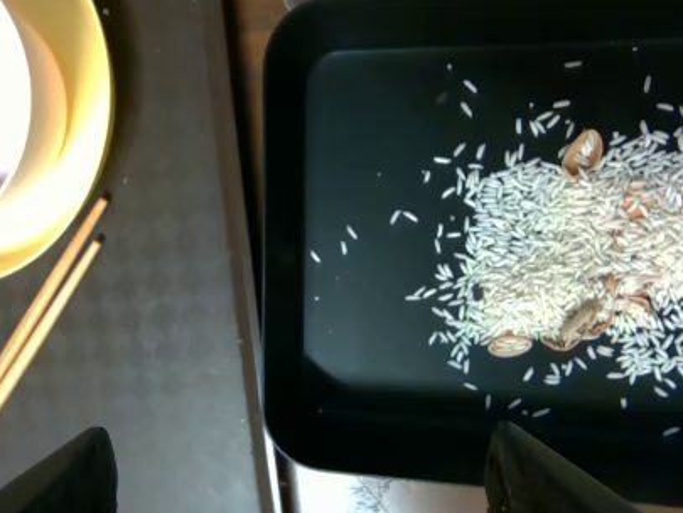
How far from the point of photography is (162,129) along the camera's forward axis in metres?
0.254

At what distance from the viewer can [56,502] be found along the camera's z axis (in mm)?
73

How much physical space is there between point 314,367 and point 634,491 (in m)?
0.138

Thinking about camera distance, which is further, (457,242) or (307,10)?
(457,242)

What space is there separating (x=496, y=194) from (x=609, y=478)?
0.125 metres

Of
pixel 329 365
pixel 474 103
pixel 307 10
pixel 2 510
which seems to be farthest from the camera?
pixel 329 365

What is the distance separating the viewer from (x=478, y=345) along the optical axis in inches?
9.87

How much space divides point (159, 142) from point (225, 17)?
64 mm

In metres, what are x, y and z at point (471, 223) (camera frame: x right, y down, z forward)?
(0.056, -0.014, 0.245)

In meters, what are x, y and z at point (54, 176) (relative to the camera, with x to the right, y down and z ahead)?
(-0.141, -0.040, 0.258)

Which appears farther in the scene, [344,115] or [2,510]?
[344,115]

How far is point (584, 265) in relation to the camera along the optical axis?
24.1 cm

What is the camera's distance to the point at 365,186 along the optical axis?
0.813 feet

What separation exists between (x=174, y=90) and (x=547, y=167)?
0.169m

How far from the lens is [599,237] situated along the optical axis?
23.9cm

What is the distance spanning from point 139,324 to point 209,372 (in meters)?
0.043

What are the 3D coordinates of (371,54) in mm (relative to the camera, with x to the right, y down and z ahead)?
(12, -87, 241)

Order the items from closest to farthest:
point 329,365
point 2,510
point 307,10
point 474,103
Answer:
point 2,510
point 307,10
point 474,103
point 329,365

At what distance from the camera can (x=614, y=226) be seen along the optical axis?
238 mm

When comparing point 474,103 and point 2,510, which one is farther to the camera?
point 474,103

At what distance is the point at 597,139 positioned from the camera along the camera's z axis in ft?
0.769

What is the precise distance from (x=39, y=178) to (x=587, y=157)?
0.247 m

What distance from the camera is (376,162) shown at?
0.807 feet
